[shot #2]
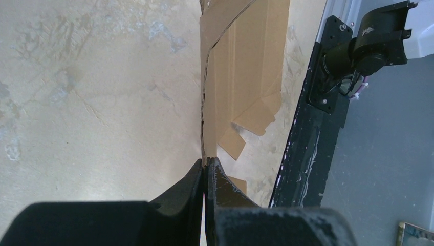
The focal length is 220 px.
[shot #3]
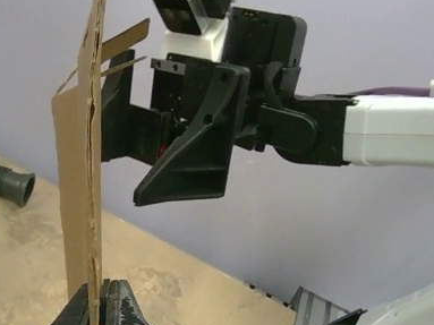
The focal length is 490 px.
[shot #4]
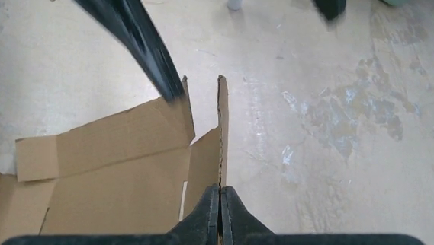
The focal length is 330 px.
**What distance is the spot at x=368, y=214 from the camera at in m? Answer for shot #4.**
About 0.389 m.

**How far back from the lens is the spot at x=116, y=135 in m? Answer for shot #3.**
About 0.440 m.

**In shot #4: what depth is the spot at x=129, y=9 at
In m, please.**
About 0.100 m.

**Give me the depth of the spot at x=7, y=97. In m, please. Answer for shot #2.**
About 0.254 m.

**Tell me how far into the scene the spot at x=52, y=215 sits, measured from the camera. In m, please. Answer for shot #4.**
About 0.330 m.

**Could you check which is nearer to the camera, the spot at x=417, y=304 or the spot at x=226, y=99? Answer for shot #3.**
The spot at x=226, y=99.

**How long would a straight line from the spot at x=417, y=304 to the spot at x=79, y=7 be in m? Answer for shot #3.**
About 0.647 m.

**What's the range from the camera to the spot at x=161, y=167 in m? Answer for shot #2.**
About 0.320 m.

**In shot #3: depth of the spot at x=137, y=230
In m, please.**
About 0.801 m.

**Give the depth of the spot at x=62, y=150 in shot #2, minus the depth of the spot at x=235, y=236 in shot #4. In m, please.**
0.186 m.

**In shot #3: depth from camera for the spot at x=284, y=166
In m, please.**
About 0.775 m.

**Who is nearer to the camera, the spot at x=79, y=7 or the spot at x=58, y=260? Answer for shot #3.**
The spot at x=58, y=260.

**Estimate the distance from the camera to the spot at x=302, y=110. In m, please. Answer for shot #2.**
About 0.425 m.

